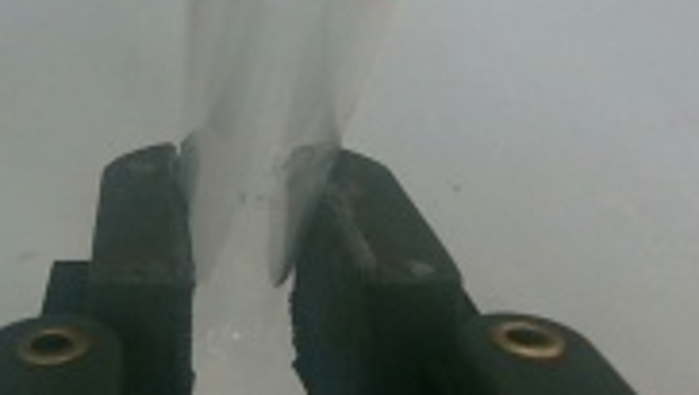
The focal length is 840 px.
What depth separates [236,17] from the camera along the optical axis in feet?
0.217

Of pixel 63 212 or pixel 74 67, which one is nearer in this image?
pixel 63 212

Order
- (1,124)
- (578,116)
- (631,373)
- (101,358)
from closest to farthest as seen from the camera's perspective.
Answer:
(101,358), (631,373), (1,124), (578,116)

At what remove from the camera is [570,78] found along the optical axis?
0.854 ft

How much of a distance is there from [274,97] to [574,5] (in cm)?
22.7

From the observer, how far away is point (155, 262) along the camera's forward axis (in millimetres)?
76

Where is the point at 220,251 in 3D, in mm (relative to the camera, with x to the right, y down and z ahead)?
(-14, 6, 89)

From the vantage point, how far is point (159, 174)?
0.093 meters

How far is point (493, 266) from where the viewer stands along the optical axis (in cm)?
21.6

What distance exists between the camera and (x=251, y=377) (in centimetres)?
18.9

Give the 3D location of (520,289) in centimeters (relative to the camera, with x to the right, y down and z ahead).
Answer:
(4.0, 2.3, 21.3)

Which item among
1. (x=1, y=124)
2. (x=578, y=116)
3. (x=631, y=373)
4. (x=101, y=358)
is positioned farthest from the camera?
(x=578, y=116)

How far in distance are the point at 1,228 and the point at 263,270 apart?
5.44 inches

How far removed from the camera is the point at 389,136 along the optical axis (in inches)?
9.41

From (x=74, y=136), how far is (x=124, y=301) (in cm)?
16.4

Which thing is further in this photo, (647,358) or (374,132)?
(374,132)

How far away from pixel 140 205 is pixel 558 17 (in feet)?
0.707

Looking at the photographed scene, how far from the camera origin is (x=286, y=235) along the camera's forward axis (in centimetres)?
8.9

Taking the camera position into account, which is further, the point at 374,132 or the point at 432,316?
the point at 374,132

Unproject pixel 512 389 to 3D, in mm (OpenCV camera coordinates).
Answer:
(13, 15, 70)

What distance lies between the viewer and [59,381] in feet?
0.210

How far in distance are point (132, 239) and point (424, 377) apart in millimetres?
31

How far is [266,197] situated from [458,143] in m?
0.163
